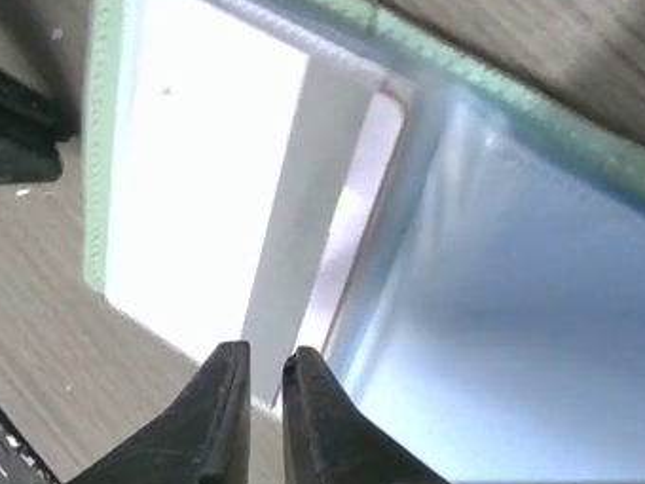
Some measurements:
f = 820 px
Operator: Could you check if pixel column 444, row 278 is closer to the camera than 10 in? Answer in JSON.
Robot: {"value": true}
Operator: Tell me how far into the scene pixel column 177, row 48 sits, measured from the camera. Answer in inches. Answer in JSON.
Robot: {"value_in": 5.9}
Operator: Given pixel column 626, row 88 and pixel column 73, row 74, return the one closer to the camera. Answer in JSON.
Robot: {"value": "pixel column 626, row 88"}
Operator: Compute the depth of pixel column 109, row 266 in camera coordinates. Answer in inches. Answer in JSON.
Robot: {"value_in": 7.7}
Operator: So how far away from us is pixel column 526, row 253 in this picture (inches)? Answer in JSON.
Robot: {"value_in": 5.2}
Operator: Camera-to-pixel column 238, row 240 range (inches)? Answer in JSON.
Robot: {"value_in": 6.5}
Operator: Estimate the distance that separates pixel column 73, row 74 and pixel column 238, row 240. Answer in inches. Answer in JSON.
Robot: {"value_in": 2.5}
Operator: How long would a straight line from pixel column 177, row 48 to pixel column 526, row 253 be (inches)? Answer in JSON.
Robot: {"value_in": 2.8}
